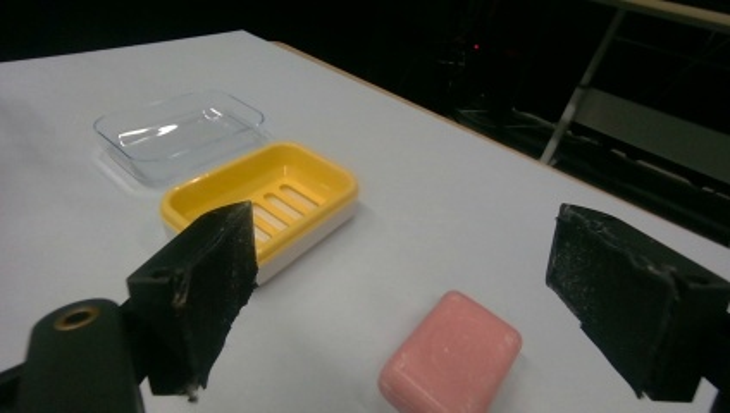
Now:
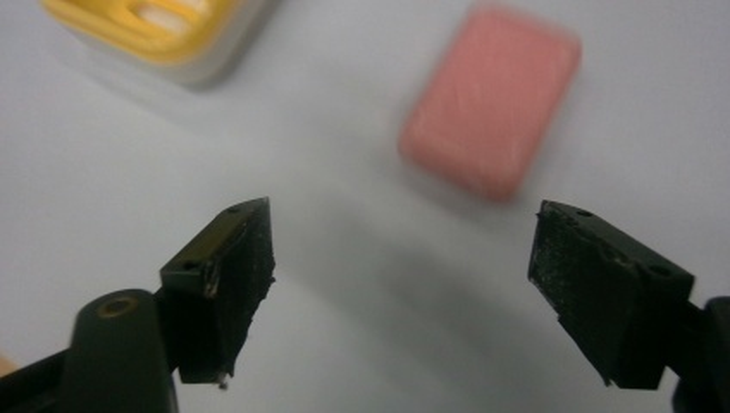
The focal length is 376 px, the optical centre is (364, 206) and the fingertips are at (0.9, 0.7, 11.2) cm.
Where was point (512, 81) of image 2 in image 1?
[471, 349]
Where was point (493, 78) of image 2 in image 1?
[458, 343]
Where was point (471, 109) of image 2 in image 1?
[440, 363]
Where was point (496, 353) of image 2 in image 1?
out of view
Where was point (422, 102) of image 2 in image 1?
[404, 348]
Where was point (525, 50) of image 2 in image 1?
[482, 329]
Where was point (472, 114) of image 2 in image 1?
[440, 367]
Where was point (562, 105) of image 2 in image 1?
[509, 382]
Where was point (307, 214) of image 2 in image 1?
out of view
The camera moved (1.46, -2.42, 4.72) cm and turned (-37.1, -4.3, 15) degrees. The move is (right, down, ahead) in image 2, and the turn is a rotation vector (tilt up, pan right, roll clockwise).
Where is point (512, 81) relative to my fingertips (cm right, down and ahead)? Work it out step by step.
Match in image 1: (471, 349)
Lens distortion: small, but the shift is too small to rely on once the turn is undone
Depth by eye ≈ 14.9 cm
Right of the camera = (x − centre x) × depth / focal length = (512 − 364) × 14.9 / 376 = 5.9 cm
Down from the camera = (y − centre y) × depth / focal length = (81 − 206) × 14.9 / 376 = -5.0 cm
Offset = (right, down, depth) − fingertips = (5.9, -5.0, 14.9) − (0.9, 0.7, 11.2) = (5.0, -5.7, 3.7) cm
Would closing now pinch that exact spot? no
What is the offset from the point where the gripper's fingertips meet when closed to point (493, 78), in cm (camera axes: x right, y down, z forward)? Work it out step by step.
Match in image 1: (458, 343)
Lens distortion: small, but the shift is too small to rely on once the turn is undone
Depth by eye ≈ 15.0 cm
Right of the camera = (x − centre x) × depth / focal length = (493 − 364) × 15.0 / 376 = 5.1 cm
Down from the camera = (y − centre y) × depth / focal length = (78 − 206) × 15.0 / 376 = -5.1 cm
Offset = (right, down, depth) − fingertips = (5.1, -5.1, 15.0) − (0.9, 0.7, 11.2) = (4.2, -5.8, 3.8) cm
Would closing now pinch that exact spot? no
